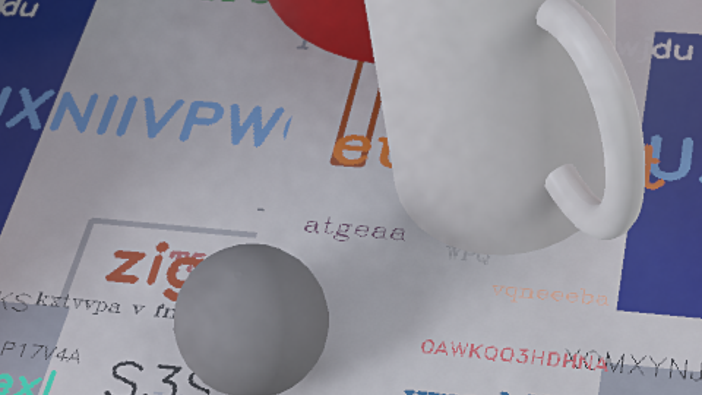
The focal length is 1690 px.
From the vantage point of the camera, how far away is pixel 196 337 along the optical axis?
43.9 centimetres

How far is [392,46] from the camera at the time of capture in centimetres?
43.6

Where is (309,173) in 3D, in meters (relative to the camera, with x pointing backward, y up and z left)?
(-0.513, 0.007, 0.013)

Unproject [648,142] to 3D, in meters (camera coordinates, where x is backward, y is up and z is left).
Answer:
(-0.504, 0.016, -0.089)

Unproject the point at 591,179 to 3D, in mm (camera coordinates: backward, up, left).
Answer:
(-474, 5, -68)

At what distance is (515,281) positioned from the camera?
478 millimetres

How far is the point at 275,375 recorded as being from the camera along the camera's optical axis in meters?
0.440

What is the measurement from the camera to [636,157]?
40.8 cm

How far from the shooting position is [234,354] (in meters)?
0.436

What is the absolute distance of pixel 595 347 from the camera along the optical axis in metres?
0.461

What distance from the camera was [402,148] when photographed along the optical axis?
1.545 feet

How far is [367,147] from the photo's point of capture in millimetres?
517
